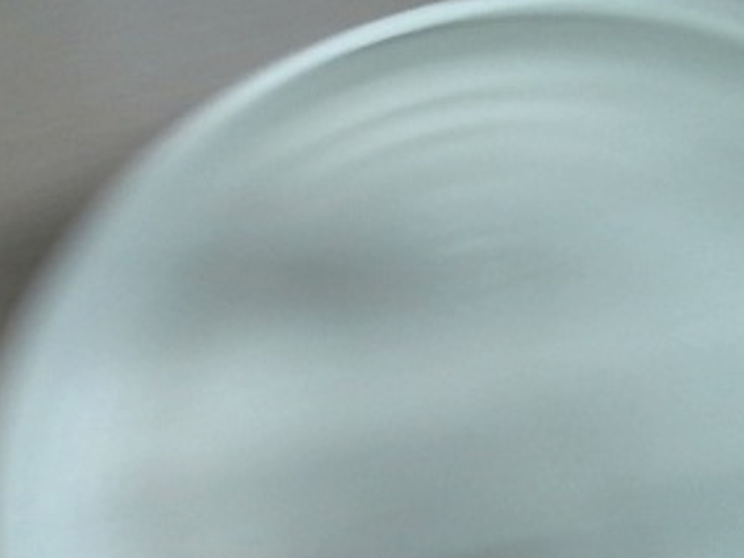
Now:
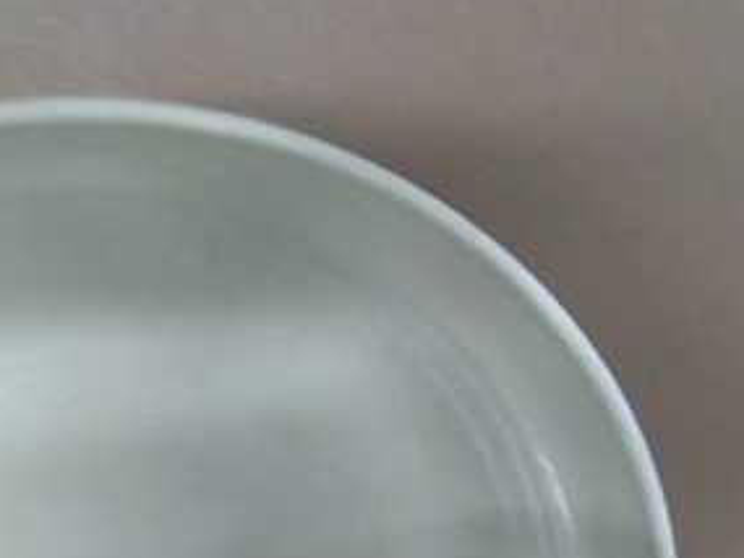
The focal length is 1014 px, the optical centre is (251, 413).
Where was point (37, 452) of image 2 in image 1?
[453, 341]
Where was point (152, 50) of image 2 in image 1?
out of view
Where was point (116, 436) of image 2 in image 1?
[526, 323]
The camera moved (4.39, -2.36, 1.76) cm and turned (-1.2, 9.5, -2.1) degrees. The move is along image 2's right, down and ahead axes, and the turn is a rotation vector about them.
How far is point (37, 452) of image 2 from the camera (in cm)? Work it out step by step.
Same point in image 1: (453, 341)
Lens distortion: small
Corrected for the turn = (453, 341) rotated by (1.2, -9.5, 2.1) degrees = (285, 325)
Disparity in x = 285 − 37 = 248 px
Pixels from centre = 285 − 251 = 34 px
Depth = (focal length × move right − pixels from centre × move ahead) / disparity = (1014 × 4.39 − 34 × 1.76) / 248 = (4451.46 − 59.84) / 248 = 4391.62 / 248 = 17.7 cm
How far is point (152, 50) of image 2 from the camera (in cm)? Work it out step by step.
Same point in image 1: out of view, so can't triangulate
Depth by eye ≈ 16.3 cm
